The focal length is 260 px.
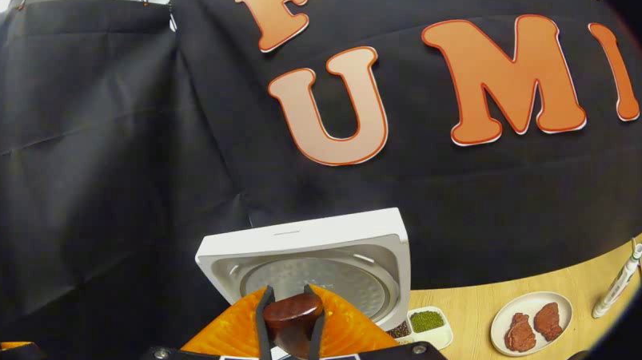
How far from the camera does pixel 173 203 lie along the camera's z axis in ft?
2.092

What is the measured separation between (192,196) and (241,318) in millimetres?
695

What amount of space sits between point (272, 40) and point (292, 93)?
0.194 meters

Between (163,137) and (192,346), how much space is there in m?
0.739

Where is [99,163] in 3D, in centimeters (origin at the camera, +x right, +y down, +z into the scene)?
(-53.8, -4.4, 45.4)

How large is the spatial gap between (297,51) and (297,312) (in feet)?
2.209

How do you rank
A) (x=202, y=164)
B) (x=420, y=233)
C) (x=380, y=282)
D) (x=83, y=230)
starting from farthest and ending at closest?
(x=202, y=164), (x=420, y=233), (x=83, y=230), (x=380, y=282)

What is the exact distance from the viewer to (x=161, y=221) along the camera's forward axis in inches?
23.28

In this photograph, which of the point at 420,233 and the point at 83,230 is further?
the point at 420,233

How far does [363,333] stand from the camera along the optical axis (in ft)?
0.292

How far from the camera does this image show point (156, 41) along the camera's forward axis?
0.650 metres

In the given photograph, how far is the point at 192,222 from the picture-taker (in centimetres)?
67.8

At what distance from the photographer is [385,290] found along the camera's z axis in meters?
0.250

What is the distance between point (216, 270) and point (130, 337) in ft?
1.739

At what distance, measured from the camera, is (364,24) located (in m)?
0.498

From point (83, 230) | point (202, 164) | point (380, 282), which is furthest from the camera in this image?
point (202, 164)

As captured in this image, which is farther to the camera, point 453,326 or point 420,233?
point 420,233

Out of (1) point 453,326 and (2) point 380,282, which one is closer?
(2) point 380,282

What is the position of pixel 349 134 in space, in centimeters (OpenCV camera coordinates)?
(7.4, -12.9, 63.4)

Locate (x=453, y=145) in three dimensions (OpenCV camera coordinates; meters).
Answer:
(0.307, -0.085, 0.528)

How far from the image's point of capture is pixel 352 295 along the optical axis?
26.4 cm

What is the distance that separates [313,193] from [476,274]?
22.64 inches

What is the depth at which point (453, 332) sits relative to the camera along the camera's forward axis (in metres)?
0.392
